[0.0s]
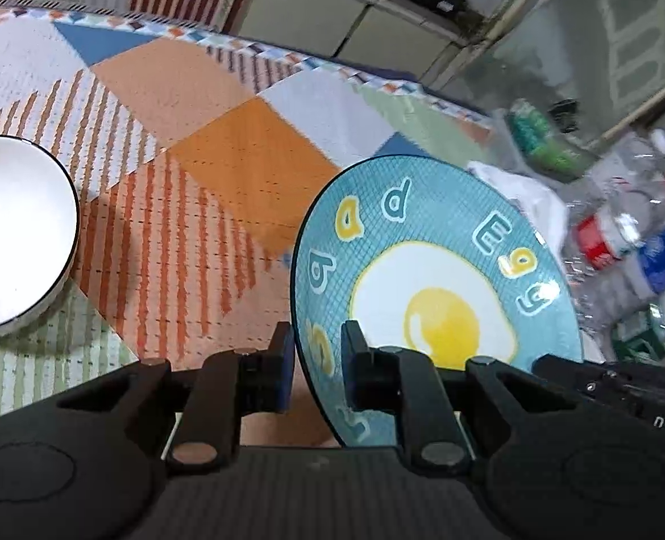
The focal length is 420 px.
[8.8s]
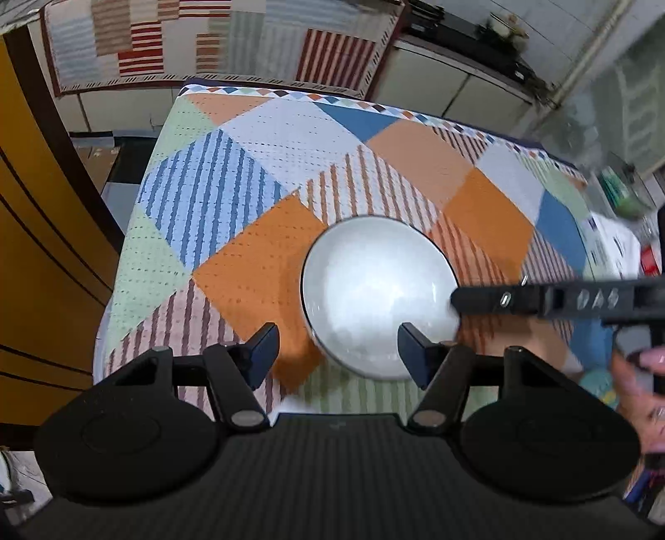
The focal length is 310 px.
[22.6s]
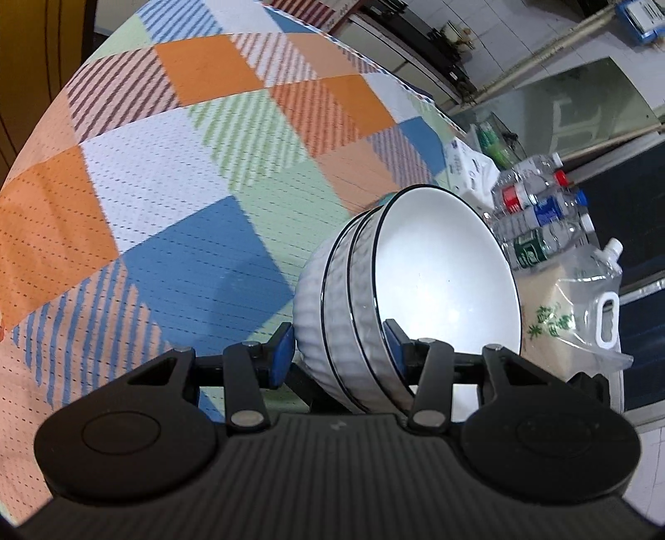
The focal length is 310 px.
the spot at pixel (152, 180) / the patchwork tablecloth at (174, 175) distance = 2.4 cm
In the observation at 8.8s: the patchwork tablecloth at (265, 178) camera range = 29.1 cm
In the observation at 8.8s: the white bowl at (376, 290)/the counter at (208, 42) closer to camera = The white bowl
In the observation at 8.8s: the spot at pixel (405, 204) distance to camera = 32.2 cm
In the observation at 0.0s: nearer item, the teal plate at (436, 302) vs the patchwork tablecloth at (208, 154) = The teal plate
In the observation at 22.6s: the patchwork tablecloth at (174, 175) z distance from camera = 25.4 cm
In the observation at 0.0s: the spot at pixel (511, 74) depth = 96.5 cm
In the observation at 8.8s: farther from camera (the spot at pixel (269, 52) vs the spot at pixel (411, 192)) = The spot at pixel (269, 52)
